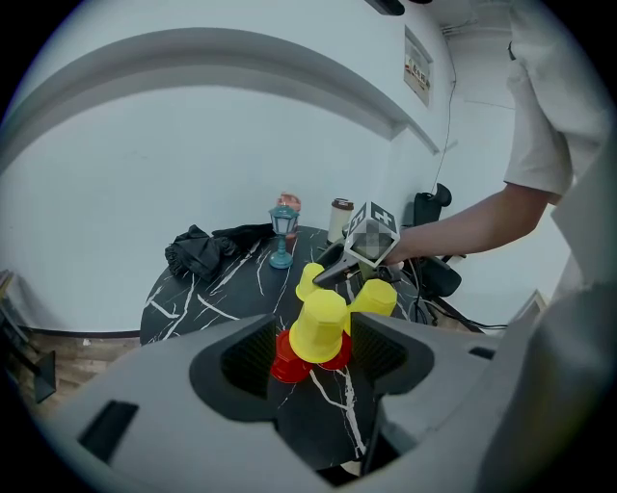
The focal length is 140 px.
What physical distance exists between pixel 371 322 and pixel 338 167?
0.848 m

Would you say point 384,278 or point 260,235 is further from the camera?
point 260,235

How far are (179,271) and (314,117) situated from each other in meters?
0.817

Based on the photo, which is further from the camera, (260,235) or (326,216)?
(326,216)

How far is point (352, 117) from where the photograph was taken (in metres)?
0.651

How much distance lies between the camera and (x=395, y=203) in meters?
1.063

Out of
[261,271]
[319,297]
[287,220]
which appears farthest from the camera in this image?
[261,271]

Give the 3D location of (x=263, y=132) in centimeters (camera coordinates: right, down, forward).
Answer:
(-20.0, -46.4, 50.9)

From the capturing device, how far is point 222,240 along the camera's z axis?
424 millimetres

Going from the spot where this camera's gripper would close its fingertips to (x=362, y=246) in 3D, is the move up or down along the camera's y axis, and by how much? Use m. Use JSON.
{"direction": "up", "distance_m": 0.048}

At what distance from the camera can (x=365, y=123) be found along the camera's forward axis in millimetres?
704

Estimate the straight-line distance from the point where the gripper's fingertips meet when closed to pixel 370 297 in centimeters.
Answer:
9.3

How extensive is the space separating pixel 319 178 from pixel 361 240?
0.634m

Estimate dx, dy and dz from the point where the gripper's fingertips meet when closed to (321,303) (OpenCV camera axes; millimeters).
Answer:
(3, 13, 39)

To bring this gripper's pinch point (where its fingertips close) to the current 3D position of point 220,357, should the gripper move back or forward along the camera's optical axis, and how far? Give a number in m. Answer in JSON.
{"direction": "back", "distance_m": 0.059}

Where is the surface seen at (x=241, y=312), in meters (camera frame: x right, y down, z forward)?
(-0.150, 0.152, 0.278)

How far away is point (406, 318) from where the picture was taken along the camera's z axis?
310mm

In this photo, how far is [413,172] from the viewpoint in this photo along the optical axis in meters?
0.986

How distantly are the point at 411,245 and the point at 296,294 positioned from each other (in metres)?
0.276

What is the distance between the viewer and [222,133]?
43.4cm

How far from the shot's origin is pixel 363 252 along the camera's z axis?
22.3 centimetres

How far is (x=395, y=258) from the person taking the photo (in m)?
0.250

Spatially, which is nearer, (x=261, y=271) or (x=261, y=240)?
(x=261, y=271)

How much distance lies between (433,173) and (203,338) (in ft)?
5.945

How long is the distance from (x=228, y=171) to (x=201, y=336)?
2.097ft

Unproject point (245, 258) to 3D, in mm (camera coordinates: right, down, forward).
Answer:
(-215, 53, 447)

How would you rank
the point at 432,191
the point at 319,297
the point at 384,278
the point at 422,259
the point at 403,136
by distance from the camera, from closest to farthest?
the point at 319,297
the point at 384,278
the point at 403,136
the point at 422,259
the point at 432,191
